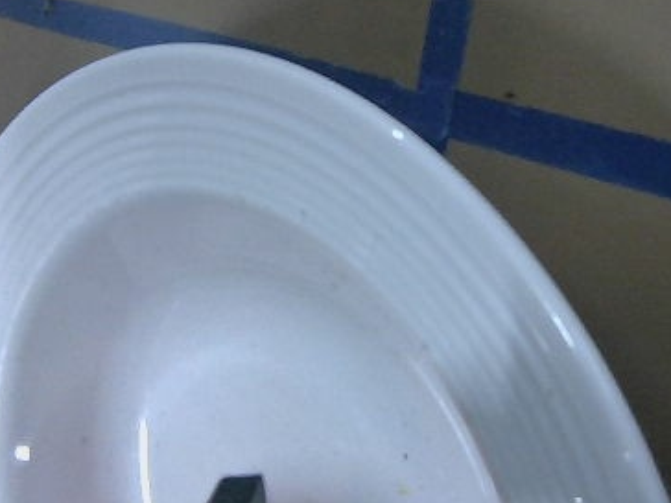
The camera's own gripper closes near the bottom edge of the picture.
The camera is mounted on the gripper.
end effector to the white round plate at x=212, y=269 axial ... 3.4 cm
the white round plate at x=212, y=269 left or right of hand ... Left
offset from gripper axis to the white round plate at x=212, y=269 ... Left 6.6 cm, then up 3.6 cm
